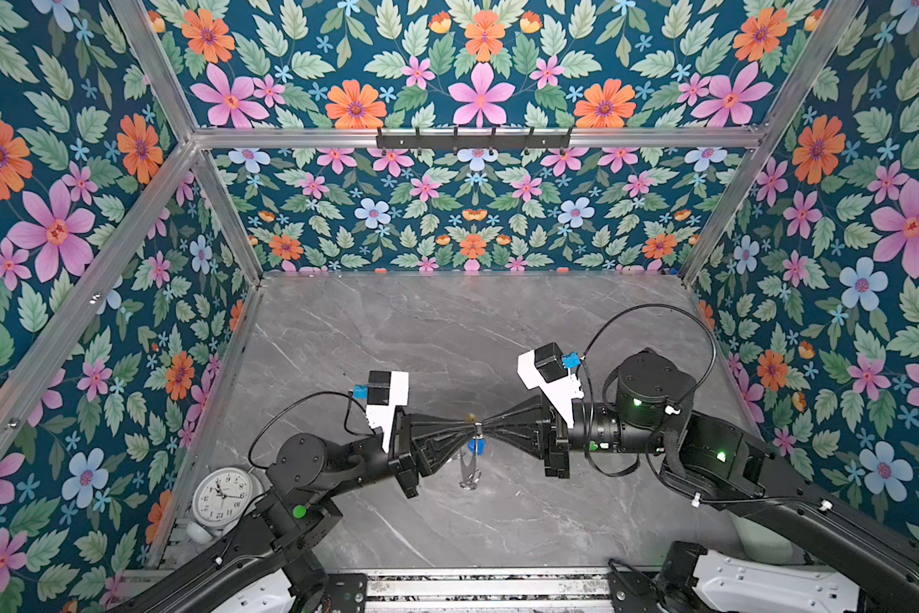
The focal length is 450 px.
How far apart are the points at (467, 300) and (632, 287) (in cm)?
44.2
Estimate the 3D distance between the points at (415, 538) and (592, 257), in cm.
83.0
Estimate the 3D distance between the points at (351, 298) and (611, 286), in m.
0.690
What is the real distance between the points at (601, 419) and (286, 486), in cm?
34.8
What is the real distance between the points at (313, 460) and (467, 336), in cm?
65.9
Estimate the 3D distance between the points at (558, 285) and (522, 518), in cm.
61.1
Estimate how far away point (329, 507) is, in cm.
55.1
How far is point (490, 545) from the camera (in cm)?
81.4
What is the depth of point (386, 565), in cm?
79.5
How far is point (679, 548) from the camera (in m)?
0.687
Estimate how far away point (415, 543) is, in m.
0.818
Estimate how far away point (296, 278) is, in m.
1.244
